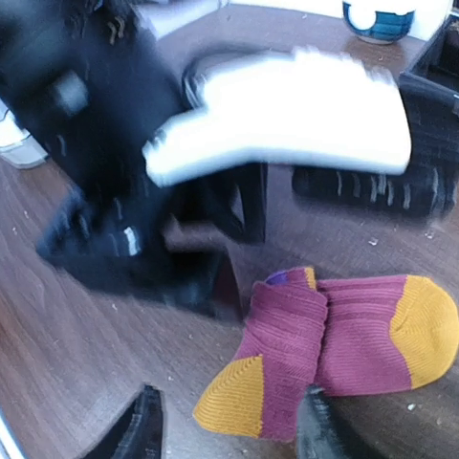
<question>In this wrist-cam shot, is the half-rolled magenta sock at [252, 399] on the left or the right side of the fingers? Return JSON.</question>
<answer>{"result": "right"}</answer>
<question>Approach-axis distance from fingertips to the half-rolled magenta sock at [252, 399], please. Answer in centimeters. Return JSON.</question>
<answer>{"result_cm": 3.5}</answer>
